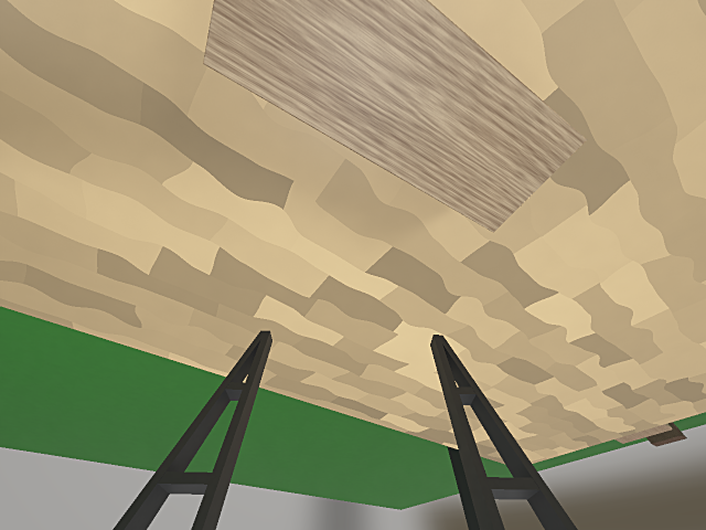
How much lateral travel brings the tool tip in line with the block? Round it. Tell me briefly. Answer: 2 centimetres to the right, approximately.
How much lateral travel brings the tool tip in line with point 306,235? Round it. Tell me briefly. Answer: 4 centimetres to the left, approximately.
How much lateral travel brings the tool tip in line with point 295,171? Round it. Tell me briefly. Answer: 4 centimetres to the left, approximately.
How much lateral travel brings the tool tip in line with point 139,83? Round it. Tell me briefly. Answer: 12 centimetres to the left, approximately.
